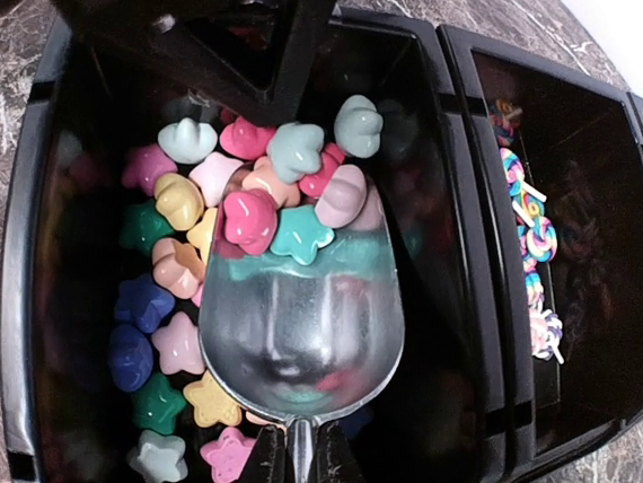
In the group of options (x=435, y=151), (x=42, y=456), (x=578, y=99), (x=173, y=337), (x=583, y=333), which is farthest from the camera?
(x=583, y=333)

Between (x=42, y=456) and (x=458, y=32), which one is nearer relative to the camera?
(x=42, y=456)

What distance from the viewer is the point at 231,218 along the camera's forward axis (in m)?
0.125

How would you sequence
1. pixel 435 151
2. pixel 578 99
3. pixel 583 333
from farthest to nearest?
1. pixel 583 333
2. pixel 578 99
3. pixel 435 151

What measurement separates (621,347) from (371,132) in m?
0.160

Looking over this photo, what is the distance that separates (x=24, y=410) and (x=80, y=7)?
8.4cm

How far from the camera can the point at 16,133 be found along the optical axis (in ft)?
0.535

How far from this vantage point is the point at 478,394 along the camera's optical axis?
8.6 cm

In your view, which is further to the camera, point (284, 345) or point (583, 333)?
point (583, 333)

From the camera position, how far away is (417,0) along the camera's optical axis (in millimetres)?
276

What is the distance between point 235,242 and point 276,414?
5.9 cm

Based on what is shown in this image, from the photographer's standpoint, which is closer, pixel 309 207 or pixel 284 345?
pixel 284 345

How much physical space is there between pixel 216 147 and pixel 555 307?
0.645 feet

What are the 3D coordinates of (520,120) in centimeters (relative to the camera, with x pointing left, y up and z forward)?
(-9.7, 5.8, 16.4)

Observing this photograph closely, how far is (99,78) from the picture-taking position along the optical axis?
0.333 feet

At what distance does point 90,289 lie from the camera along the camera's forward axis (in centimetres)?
10.1

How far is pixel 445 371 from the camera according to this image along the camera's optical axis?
9.9 centimetres

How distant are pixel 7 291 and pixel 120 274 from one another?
72 mm

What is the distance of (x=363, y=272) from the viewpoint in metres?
0.122

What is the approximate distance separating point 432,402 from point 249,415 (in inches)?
2.65

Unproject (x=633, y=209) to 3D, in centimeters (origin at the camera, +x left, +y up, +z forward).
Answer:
(-15.1, 1.6, 14.4)

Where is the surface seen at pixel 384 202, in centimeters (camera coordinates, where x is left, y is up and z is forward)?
(-2.2, 1.4, 13.5)

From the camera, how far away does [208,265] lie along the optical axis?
116 mm
